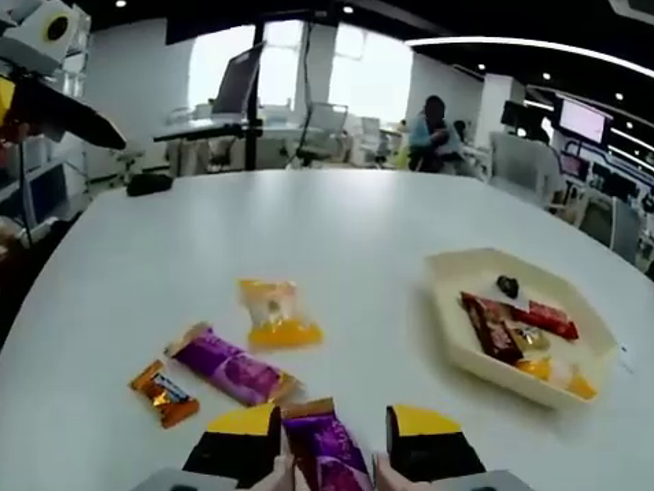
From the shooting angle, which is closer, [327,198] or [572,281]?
[572,281]

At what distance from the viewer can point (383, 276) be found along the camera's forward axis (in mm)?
285

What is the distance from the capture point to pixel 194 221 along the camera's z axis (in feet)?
1.209

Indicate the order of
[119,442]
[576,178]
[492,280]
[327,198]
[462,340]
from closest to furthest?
[119,442], [462,340], [492,280], [327,198], [576,178]

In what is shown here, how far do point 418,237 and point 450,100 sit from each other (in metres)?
6.298

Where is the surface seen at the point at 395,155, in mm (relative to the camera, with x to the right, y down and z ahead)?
(1016, -1364, 4145)

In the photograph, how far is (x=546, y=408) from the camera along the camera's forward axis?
5.53 inches

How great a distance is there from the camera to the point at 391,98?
492.4 cm

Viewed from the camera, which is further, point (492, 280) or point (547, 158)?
point (547, 158)

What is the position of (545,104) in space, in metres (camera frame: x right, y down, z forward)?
(4.782, -3.304, 4.563)

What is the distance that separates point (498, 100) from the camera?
4614mm

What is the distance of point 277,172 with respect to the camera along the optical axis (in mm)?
656

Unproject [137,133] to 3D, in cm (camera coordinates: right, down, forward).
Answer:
(-271.7, -168.1, 333.0)

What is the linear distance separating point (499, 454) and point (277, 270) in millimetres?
241

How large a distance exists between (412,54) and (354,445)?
6.219 m

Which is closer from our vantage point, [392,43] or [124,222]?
[124,222]

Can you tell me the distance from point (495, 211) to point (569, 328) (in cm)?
45.8

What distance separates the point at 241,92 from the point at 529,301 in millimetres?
822

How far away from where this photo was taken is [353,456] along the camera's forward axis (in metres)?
0.107

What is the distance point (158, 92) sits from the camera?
10.597ft

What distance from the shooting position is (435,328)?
220mm

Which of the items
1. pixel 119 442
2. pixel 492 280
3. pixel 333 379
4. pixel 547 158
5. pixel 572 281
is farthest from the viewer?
pixel 547 158

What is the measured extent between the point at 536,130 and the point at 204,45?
4.209 metres
